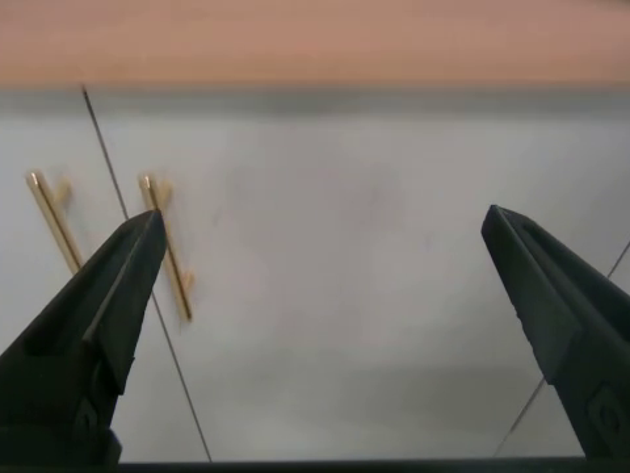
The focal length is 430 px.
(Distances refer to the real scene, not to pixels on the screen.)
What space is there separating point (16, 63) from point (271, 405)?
1.474ft

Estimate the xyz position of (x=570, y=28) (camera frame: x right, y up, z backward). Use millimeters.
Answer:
(134, 109, -230)

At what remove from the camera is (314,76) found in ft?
0.77

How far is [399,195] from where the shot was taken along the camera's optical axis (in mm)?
302

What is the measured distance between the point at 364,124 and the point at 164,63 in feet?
0.39

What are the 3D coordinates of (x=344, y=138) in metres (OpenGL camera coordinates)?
(0.018, 0.061, -0.269)

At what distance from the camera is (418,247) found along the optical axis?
0.34 metres

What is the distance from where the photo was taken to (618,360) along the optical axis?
0.252 ft

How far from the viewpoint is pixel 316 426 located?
585mm

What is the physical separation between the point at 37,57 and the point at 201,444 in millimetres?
582

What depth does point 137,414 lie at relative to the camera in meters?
0.56

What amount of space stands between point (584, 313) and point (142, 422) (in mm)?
617

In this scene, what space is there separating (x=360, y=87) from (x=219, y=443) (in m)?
0.58

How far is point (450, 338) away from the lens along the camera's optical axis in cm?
43.2

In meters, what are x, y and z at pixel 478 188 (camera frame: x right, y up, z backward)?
(0.112, 0.033, -0.299)

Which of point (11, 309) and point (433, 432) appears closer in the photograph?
point (11, 309)

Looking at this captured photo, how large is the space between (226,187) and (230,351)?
21.7 cm

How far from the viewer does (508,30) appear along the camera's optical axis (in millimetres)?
227

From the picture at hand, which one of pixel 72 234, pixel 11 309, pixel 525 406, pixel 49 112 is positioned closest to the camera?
pixel 49 112

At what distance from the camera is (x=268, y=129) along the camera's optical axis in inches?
10.37

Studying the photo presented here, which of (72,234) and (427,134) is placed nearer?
(427,134)

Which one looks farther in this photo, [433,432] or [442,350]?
[433,432]

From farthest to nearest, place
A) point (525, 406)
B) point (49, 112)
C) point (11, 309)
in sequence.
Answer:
1. point (525, 406)
2. point (11, 309)
3. point (49, 112)
